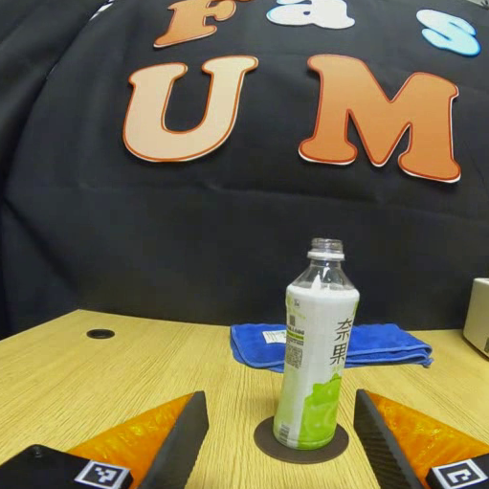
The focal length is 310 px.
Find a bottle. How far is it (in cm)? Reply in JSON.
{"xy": [318, 349], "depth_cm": 22.1}
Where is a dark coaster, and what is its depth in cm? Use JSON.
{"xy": [303, 455], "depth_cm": 22.5}
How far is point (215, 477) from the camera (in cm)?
18.8
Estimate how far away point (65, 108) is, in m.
0.572
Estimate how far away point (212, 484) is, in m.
0.179
